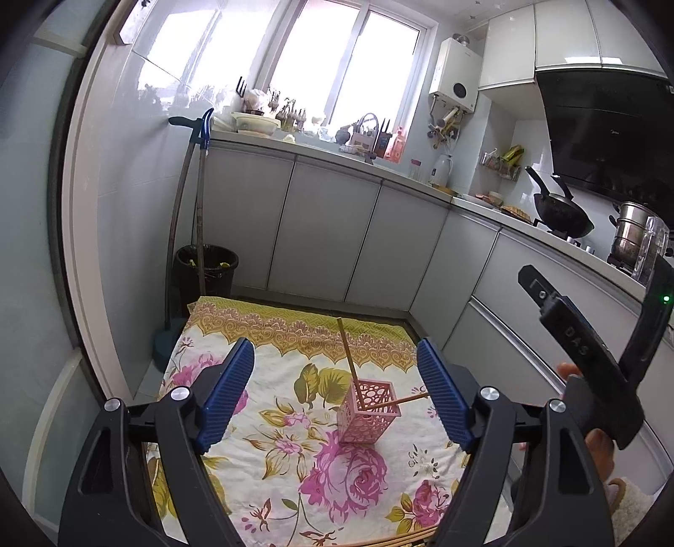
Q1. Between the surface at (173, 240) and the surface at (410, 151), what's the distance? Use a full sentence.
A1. The real-world distance between the surface at (173, 240) and the surface at (410, 151) is approximately 158.7cm.

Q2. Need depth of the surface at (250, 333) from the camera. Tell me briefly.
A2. The depth of the surface at (250, 333) is 56.6cm.

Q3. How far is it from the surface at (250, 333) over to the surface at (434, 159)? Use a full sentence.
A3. Taking depth into account, the surface at (250, 333) and the surface at (434, 159) are 170.2cm apart.

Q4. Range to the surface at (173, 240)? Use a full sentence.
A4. The photo places the surface at (173, 240) at a depth of 65.1cm.

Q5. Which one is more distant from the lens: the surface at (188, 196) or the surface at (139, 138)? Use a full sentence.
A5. Ranking the surface at (188, 196) and the surface at (139, 138) by depth, the farther comes out as the surface at (188, 196).

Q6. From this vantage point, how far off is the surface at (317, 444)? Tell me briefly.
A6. Measured from the camera, the surface at (317, 444) is 37.0cm away.

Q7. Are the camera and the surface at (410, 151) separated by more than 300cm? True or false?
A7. false

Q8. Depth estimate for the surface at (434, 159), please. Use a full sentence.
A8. The estimated depth of the surface at (434, 159) from the camera is 164.0cm.

